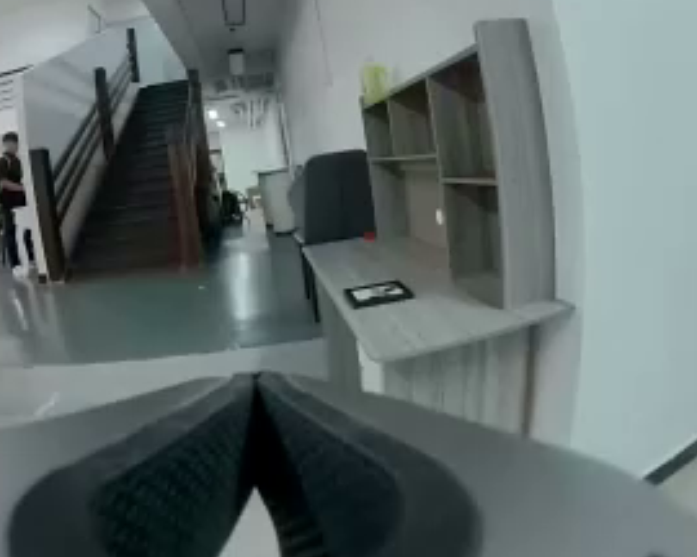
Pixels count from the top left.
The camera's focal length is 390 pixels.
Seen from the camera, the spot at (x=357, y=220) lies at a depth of 1.80 m.
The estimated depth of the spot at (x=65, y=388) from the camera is 1.66 m.
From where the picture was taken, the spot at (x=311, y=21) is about 2.44 m away.
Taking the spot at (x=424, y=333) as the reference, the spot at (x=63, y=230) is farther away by 2.31 m.
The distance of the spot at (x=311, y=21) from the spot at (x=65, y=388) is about 2.85 m.
